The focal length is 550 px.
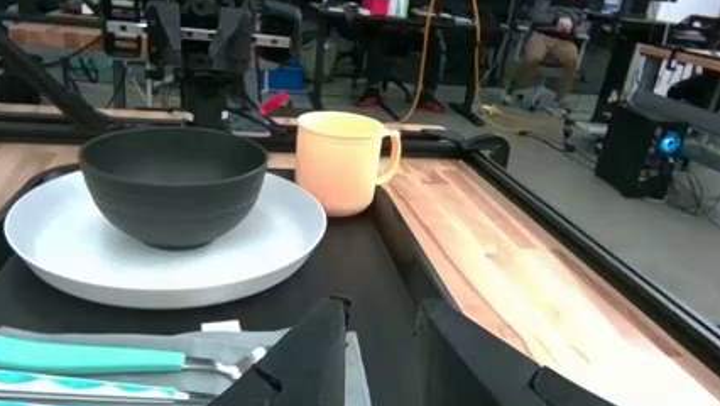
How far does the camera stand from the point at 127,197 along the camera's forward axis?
39.7 centimetres

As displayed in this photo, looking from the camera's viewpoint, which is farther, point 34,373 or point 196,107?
point 196,107

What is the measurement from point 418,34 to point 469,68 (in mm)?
572

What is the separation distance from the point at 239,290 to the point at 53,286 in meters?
0.139

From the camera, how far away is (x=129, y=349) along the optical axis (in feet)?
1.041

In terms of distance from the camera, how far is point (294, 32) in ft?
1.821

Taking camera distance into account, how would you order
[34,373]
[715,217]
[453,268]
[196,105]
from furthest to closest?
[715,217], [196,105], [453,268], [34,373]

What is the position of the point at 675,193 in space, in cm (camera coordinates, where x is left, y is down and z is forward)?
(-200.3, -5.4, 355.9)

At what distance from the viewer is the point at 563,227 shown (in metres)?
0.584

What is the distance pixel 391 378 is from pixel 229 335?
0.358 feet

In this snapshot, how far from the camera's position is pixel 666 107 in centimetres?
346.0

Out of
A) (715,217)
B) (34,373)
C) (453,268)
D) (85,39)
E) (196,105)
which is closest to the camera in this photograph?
(34,373)

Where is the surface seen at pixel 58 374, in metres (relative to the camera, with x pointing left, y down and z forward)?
(0.170, 0.097, 0.297)

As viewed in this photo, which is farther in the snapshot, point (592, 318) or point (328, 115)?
point (328, 115)

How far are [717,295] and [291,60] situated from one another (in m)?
2.481

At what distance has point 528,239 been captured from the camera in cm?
57.8

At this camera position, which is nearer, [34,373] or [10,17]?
[34,373]

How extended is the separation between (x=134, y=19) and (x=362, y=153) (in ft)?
0.823

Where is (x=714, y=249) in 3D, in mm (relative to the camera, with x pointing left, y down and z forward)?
(-1796, 240, 2825)

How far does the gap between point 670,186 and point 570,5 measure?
73.56 inches

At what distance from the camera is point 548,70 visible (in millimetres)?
4741

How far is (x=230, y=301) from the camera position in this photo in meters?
0.404

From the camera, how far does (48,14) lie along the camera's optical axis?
1689mm
